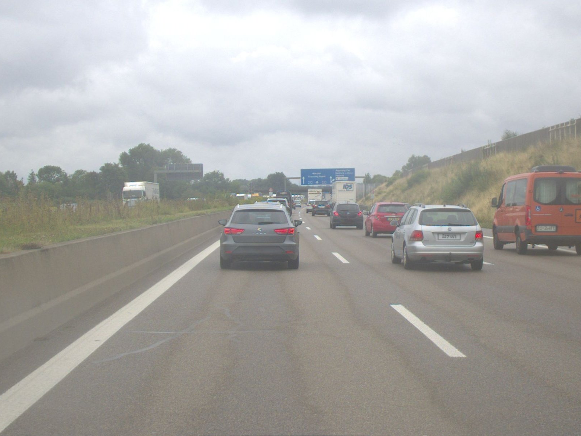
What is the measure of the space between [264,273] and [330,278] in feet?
5.28

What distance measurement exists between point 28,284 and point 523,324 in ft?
21.4

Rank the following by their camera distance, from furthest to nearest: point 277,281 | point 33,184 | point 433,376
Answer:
point 33,184, point 277,281, point 433,376

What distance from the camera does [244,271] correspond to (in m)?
26.4

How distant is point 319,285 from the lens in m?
22.4

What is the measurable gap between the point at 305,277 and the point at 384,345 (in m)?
11.5

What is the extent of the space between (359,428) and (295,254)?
54.4 feet

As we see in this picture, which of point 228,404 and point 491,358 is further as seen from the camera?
point 491,358

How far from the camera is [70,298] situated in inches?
591

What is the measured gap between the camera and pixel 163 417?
878cm

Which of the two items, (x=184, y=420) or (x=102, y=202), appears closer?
(x=184, y=420)

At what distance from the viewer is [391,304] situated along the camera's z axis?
18.5 meters

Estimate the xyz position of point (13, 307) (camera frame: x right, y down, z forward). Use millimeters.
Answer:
(-2678, 862, 12013)

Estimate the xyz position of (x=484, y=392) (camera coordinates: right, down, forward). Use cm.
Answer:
(156, 140, 1003)

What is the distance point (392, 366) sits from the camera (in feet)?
38.1

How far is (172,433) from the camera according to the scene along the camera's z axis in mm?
8140

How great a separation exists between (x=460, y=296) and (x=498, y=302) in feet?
3.41

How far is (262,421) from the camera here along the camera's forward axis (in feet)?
28.5

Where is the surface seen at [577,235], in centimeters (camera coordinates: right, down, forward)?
(774, 47, 3368)

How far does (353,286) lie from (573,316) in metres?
5.90

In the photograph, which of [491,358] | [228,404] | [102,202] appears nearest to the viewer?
[228,404]

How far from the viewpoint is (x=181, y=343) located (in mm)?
13154

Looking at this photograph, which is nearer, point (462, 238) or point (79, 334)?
point (79, 334)
